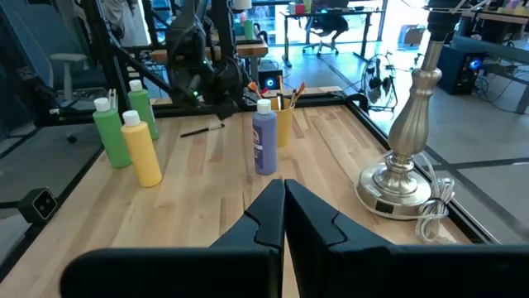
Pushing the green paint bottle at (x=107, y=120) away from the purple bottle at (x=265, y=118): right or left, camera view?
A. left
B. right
A
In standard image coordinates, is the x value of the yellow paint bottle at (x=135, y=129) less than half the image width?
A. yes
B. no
A
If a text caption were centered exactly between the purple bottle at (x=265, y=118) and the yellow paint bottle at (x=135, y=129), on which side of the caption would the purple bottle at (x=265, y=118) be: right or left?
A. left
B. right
B
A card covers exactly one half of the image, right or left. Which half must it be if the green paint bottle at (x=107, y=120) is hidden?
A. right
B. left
B
